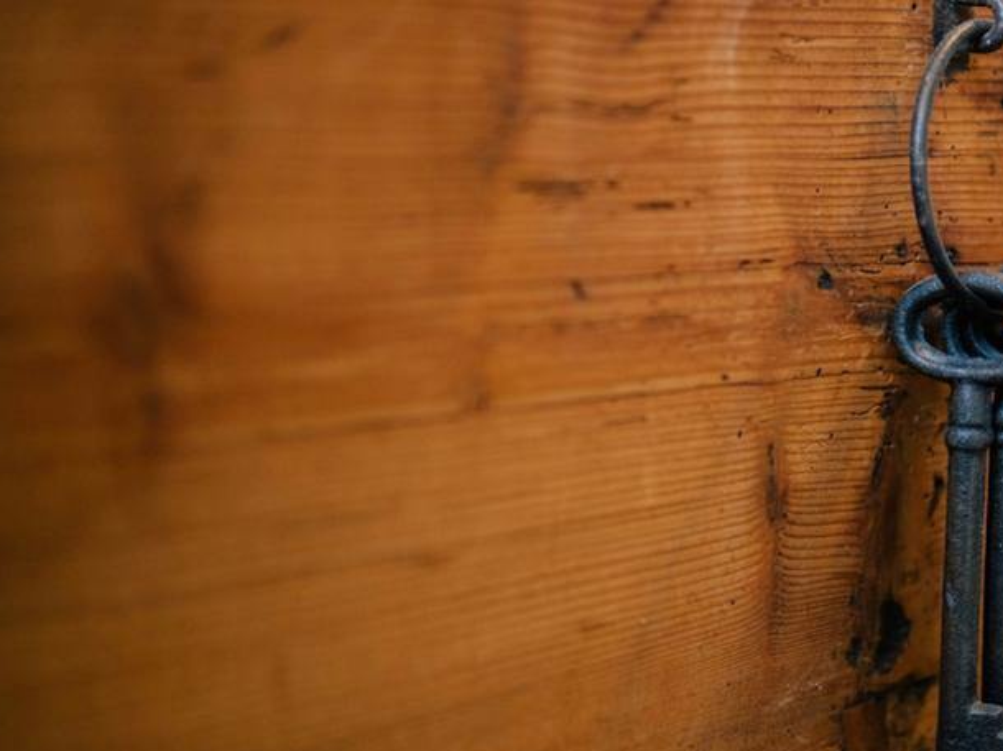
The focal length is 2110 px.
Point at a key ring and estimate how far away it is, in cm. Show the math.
Pixel: (923, 145)
Opposite edges: (975, 309), (992, 0)
Span in pixels = sqrt((992 - 975)^2 + (309 - 0)^2) = 309 px
Physical span: about 5.2 cm
Distance = focal length * physical span / span in pixels = 2110 * 5.2 / 309 = 35.5 cm
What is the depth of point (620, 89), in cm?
33.0
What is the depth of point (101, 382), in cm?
28.4
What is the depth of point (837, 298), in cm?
36.9
